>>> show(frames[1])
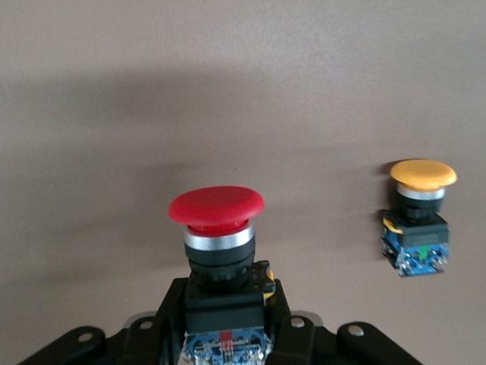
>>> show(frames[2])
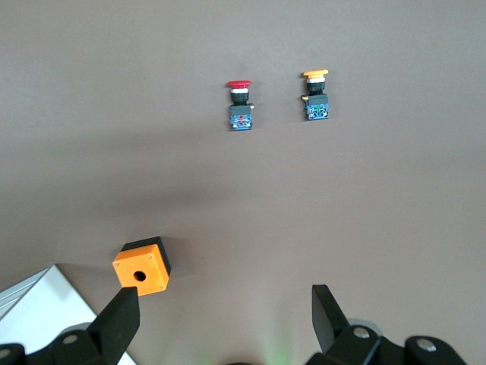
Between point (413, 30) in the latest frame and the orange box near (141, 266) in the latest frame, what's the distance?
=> 23.4 inches
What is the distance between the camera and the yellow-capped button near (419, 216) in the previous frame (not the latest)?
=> 8.1 inches
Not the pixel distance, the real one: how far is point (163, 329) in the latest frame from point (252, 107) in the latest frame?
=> 19.3 inches
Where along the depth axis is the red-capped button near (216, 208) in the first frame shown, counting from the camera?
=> 4.9 inches
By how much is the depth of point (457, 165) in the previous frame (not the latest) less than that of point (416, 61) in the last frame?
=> 10.1 inches
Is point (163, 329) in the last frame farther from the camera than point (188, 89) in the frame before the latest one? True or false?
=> True
